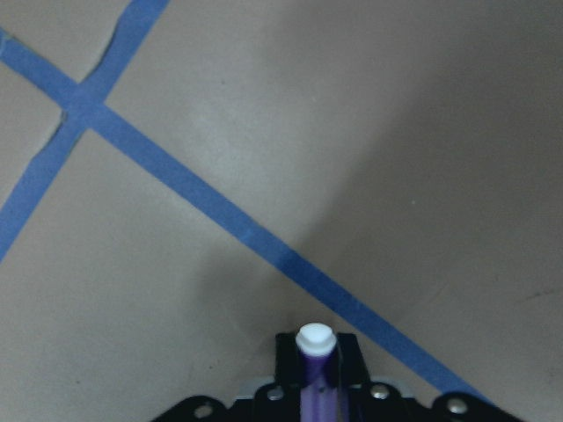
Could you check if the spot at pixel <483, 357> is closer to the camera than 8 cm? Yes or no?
No.
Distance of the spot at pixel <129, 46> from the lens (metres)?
0.134 m.
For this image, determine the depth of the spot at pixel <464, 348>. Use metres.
0.160 m.
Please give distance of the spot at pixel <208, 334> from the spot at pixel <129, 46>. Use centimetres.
10.9 cm.
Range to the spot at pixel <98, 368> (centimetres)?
16.8 cm.
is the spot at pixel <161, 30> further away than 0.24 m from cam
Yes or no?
No.
